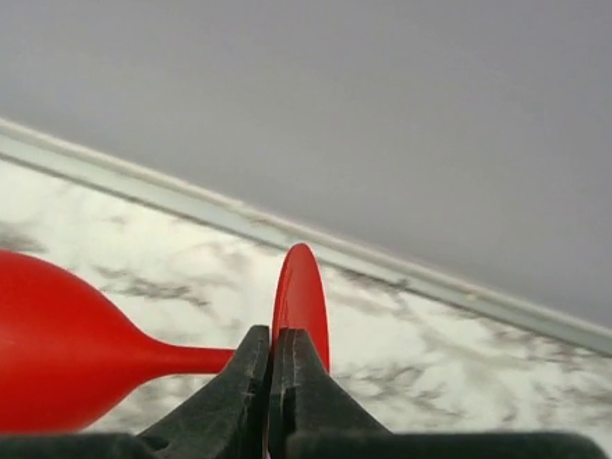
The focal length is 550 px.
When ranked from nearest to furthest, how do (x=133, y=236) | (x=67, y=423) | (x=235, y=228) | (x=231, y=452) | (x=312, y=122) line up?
(x=231, y=452) → (x=67, y=423) → (x=312, y=122) → (x=133, y=236) → (x=235, y=228)

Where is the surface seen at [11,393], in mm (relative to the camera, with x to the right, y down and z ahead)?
(-89, 50, 161)

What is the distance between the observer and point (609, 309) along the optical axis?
1.907 ft

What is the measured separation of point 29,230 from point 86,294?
12.71 inches

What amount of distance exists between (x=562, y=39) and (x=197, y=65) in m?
0.243

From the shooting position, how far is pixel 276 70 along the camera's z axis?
394 mm

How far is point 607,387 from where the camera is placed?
56.3cm

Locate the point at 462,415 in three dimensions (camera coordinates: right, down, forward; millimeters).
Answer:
(147, 174, 500)

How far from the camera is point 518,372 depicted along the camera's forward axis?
540 mm

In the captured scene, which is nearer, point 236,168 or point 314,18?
point 314,18

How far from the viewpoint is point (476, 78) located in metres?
0.367

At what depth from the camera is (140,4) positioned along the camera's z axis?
0.370 metres

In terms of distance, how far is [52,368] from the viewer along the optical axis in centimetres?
16.5

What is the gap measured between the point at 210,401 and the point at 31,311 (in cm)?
10.6

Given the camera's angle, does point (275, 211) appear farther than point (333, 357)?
Yes

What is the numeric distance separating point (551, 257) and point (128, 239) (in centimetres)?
39.5

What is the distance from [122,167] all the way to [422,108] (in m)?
0.284

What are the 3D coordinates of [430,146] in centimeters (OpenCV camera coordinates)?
(9.7, -6.4, 42.9)

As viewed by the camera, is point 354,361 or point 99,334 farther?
point 354,361

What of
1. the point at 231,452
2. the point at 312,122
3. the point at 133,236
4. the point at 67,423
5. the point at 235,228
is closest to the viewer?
the point at 231,452

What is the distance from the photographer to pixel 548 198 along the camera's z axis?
453mm

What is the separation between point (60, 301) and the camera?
6.92 inches

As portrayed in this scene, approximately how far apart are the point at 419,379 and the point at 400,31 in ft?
1.015
